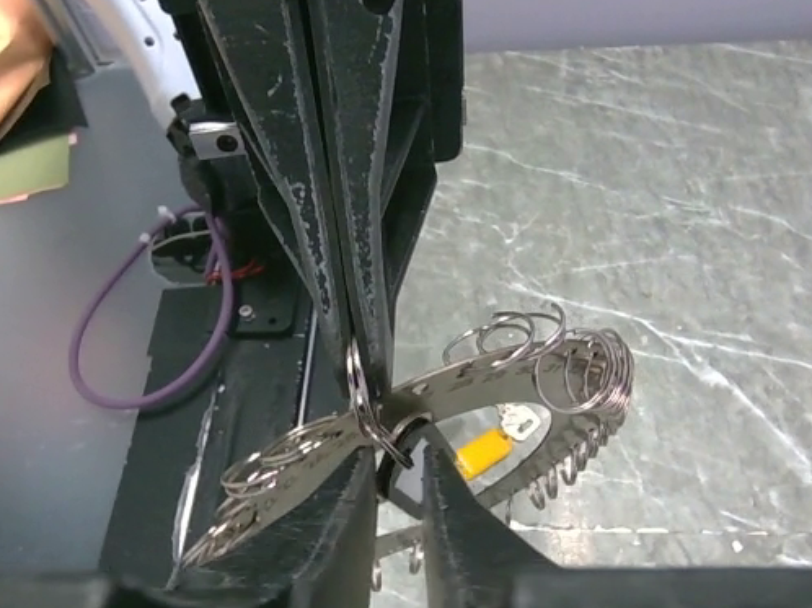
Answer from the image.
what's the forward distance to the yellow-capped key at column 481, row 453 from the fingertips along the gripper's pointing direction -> 159 millimeters.
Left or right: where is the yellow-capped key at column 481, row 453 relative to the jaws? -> Right, judging by the image.
